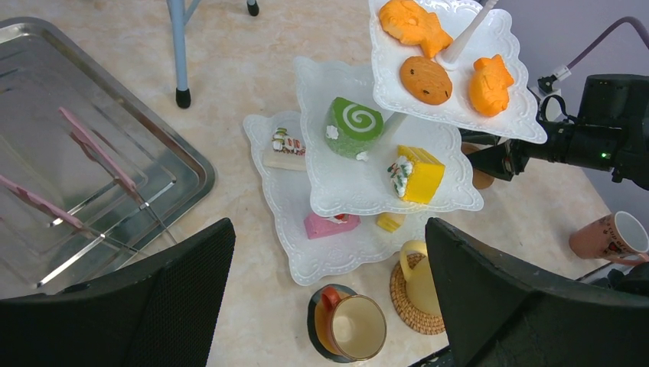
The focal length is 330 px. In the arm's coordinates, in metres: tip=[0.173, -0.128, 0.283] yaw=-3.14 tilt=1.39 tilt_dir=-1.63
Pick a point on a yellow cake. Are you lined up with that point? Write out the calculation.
Yellow cake: pixel (419, 174)
Going straight down, the gripper lands at: (254, 311)
Error right in the picture ≈ 0.124 m
Error up in the picture ≈ 0.108 m
Picture right, in the arm's axes = (cos(yaw), sin(yaw)) = (cos(-3.14), sin(-3.14)) = (-1.000, -0.002)
Picture up, in the arm's axes = (-sin(yaw), cos(yaw)) = (0.002, -1.000)
Move = error right × picture right + error up × picture up = 0.124 × (-1.000, -0.002) + 0.108 × (0.002, -1.000) = (-0.124, -0.108) m
New position = tip + move = (0.173, -0.128) + (-0.124, -0.108) = (0.049, -0.236) m
Distance to move = √((-0.124)² + (-0.108)²) = 0.164 m
Lined up (within 0.02 m)? 0.164 ≥ 0.02, so no
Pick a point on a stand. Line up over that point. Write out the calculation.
Stand: pixel (279, 206)
Going straight down, the gripper lands at: (254, 311)
Error right in the picture ≈ 0.016 m
Error up in the picture ≈ 0.128 m
Picture right, in the arm's axes = (cos(yaw), sin(yaw)) = (cos(-3.14), sin(-3.14)) = (-1.000, -0.002)
Picture up, in the arm's axes = (-sin(yaw), cos(yaw)) = (0.002, -1.000)
Move = error right × picture right + error up × picture up = 0.016 × (-1.000, -0.002) + 0.128 × (0.002, -1.000) = (-0.016, -0.128) m
New position = tip + move = (0.173, -0.128) + (-0.016, -0.128) = (0.157, -0.256) m
Distance to move = √((-0.016)² + (-0.128)²) = 0.129 m
Already lined up (within 0.02 m)? 0.129 ≥ 0.02, so no
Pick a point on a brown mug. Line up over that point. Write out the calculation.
Brown mug: pixel (353, 325)
Going straight down, the gripper lands at: (254, 311)
Error right in the picture ≈ 0.101 m
Error up in the picture ≈ -0.015 m
Picture right, in the arm's axes = (cos(yaw), sin(yaw)) = (cos(-3.14), sin(-3.14)) = (-1.000, -0.002)
Picture up, in the arm's axes = (-sin(yaw), cos(yaw)) = (0.002, -1.000)
Move = error right × picture right + error up × picture up = 0.101 × (-1.000, -0.002) + (-0.015) × (0.002, -1.000) = (-0.101, 0.015) m
New position = tip + move = (0.173, -0.128) + (-0.101, 0.015) = (0.072, -0.113) m
Distance to move = √((-0.101)² + 0.015²) = 0.102 m
Already lined up (within 0.02 m)? 0.102 ≥ 0.02, so no
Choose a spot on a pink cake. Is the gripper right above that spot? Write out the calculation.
Pink cake: pixel (329, 224)
Going straight down, the gripper lands at: (254, 311)
Error right in the picture ≈ 0.077 m
Error up in the picture ≈ 0.103 m
Picture right, in the arm's axes = (cos(yaw), sin(yaw)) = (cos(-3.14), sin(-3.14)) = (-1.000, -0.002)
Picture up, in the arm's axes = (-sin(yaw), cos(yaw)) = (0.002, -1.000)
Move = error right × picture right + error up × picture up = 0.077 × (-1.000, -0.002) + 0.103 × (0.002, -1.000) = (-0.077, -0.103) m
New position = tip + move = (0.173, -0.128) + (-0.077, -0.103) = (0.096, -0.231) m
Distance to move = √((-0.077)² + (-0.103)²) = 0.129 m
Lined up (within 0.02 m)? 0.129 ≥ 0.02, so no
